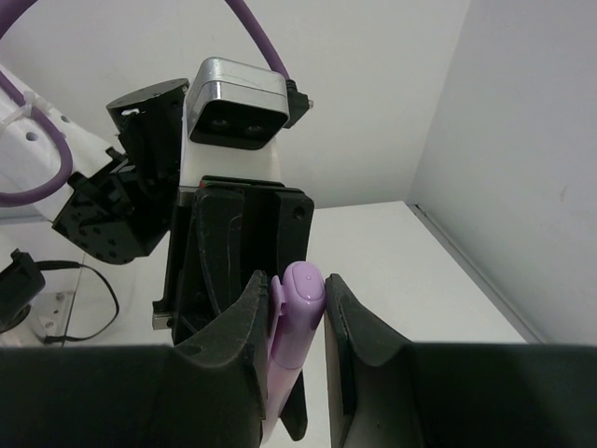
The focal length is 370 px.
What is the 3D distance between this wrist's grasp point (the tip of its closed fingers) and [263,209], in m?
0.059

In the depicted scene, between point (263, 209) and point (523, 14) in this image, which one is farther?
point (523, 14)

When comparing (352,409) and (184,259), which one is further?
(184,259)

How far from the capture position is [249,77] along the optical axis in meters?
0.161

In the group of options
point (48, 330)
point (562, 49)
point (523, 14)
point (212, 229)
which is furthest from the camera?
point (523, 14)

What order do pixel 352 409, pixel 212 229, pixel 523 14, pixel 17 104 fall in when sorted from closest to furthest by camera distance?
1. pixel 352 409
2. pixel 212 229
3. pixel 17 104
4. pixel 523 14

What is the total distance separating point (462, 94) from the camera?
0.802m

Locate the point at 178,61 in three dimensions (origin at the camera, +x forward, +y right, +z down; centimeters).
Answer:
(67.4, -23.0, -30.6)

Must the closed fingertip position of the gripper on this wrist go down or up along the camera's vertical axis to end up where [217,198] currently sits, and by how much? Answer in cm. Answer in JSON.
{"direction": "up", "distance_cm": 3.6}

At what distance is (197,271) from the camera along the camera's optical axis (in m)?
0.176

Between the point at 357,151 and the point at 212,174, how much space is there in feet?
2.491

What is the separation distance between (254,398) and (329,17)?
75.8cm

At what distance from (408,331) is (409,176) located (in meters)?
0.545

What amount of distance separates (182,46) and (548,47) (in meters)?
0.632

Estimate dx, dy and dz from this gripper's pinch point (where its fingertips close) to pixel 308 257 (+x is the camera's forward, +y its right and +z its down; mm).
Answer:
(535, 12, 33)

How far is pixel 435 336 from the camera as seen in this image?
1.859 ft

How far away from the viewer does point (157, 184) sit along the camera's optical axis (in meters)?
0.254

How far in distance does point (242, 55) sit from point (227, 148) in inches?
23.06

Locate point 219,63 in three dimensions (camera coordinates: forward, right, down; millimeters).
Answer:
(155, -36, -70)

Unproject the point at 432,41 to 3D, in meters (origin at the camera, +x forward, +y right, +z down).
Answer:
(0.785, 0.279, -0.399)

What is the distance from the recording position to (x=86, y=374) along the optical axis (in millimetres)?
32

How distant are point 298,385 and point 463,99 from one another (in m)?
0.806

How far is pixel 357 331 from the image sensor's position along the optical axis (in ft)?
0.287

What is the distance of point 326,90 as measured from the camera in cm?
78.7

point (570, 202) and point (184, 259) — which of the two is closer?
point (184, 259)

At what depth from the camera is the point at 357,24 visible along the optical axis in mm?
722

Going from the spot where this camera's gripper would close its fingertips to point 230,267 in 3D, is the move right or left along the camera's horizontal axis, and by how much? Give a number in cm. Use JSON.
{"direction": "left", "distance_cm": 3.2}
